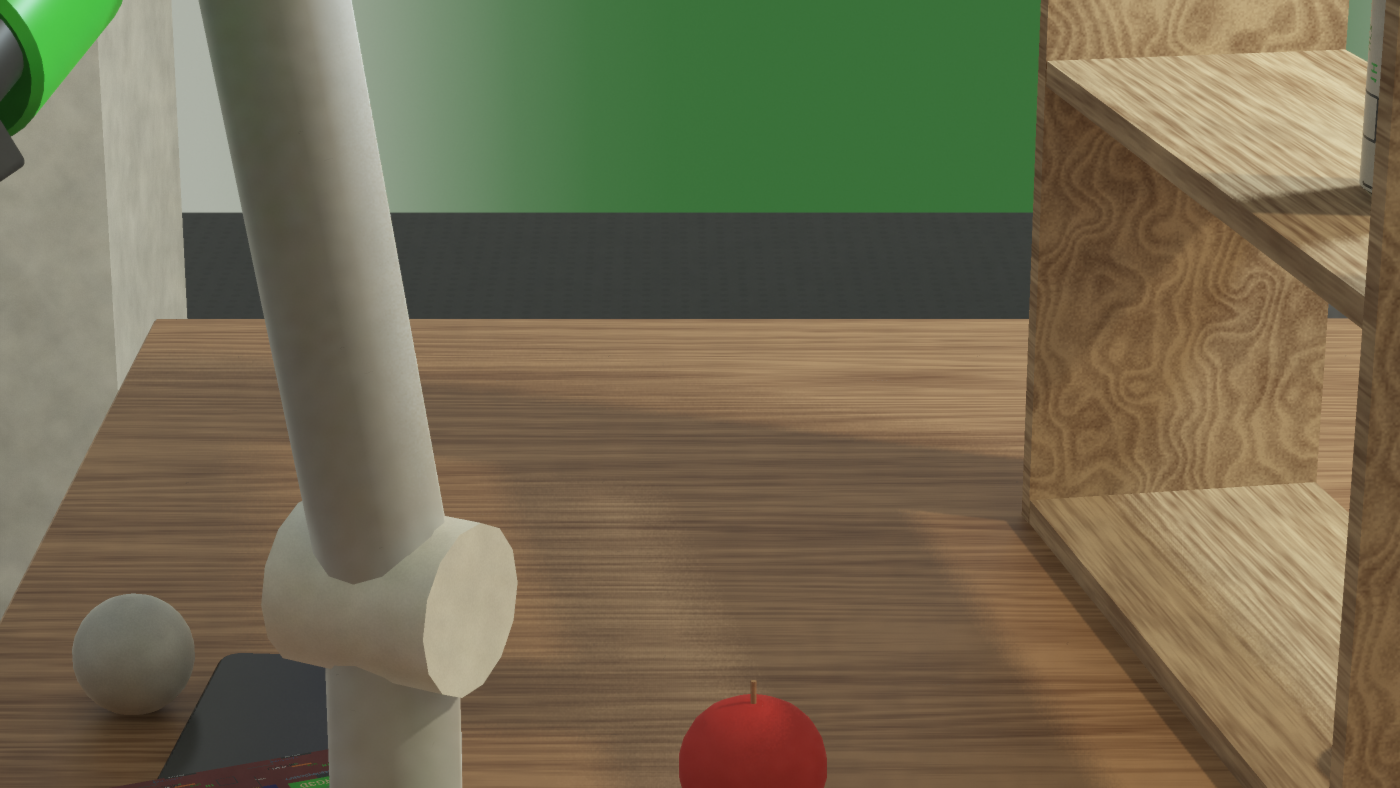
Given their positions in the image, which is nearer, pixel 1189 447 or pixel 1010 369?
pixel 1189 447

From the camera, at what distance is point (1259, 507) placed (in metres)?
1.72

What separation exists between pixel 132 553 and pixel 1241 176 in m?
0.63

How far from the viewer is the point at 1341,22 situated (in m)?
1.68

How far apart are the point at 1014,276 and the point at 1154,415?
3.86 meters

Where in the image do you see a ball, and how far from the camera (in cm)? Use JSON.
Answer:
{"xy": [133, 654], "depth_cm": 146.1}

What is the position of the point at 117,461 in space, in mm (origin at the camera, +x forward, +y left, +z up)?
(1829, 335, -39)

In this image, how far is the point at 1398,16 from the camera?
1201 millimetres

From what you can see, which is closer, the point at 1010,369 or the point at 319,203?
the point at 319,203

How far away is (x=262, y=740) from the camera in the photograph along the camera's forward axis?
4.746 ft

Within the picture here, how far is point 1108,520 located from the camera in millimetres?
1704

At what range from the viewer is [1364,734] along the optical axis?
1.30m

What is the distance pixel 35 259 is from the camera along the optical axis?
2.57 m

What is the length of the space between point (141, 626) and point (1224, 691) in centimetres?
50.5

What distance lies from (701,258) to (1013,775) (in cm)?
426.3

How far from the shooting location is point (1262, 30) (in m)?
1.67

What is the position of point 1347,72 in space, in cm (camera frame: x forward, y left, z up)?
(163.3, -33.3, 16.5)
